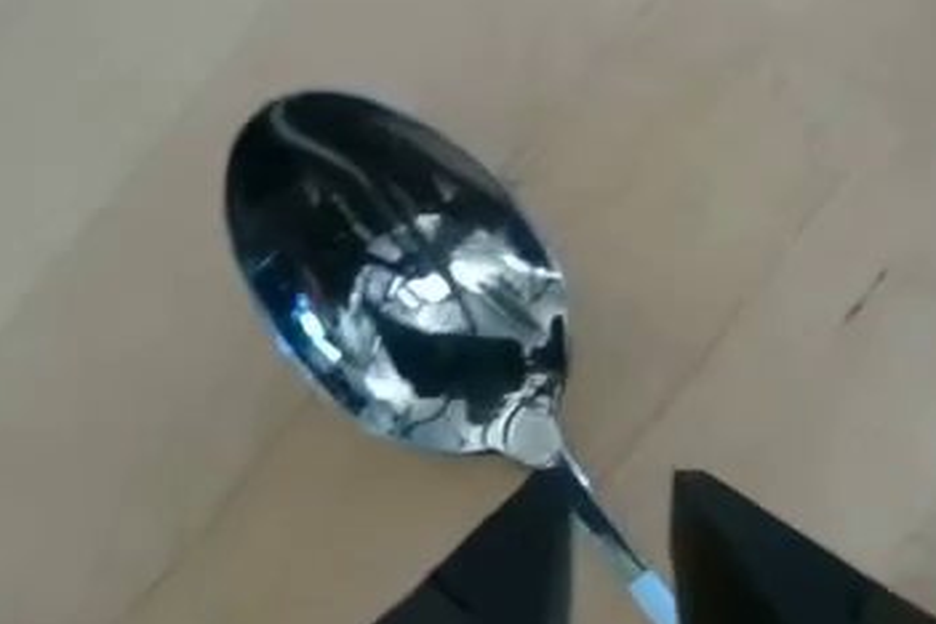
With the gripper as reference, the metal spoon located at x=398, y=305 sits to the left.
